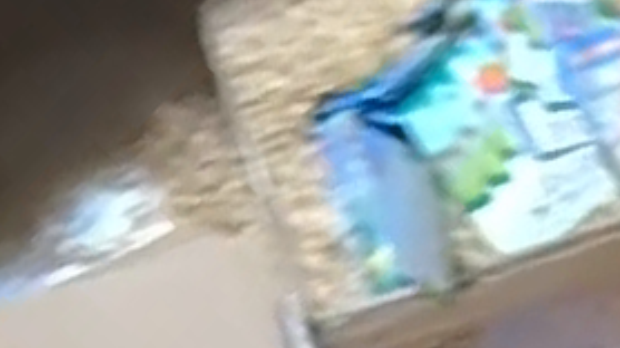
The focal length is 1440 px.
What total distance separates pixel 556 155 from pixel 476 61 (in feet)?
0.185

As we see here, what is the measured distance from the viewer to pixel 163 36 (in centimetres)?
73.5

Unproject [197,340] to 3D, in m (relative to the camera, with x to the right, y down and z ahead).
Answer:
(-0.050, 0.074, 0.645)

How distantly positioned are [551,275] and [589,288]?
20 millimetres

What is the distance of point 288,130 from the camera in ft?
2.164

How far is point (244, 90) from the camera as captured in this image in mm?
664

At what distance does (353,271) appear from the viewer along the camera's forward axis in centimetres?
64.3

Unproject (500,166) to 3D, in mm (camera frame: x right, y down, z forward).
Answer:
(86, -4, 644)

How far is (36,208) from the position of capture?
732mm

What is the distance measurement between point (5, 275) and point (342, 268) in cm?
18.1

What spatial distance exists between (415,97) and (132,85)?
0.163 meters

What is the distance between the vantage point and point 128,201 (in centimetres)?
72.8

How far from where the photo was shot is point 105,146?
0.733 metres

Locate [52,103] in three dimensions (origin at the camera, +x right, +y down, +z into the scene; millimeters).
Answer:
(-131, -36, 743)

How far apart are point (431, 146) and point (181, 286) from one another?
0.130 metres

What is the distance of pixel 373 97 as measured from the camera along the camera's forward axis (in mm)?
648

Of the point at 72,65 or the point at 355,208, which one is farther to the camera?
the point at 72,65

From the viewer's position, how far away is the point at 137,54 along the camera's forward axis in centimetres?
73.9

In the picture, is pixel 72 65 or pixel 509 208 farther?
pixel 72 65

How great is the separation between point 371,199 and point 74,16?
0.671 feet
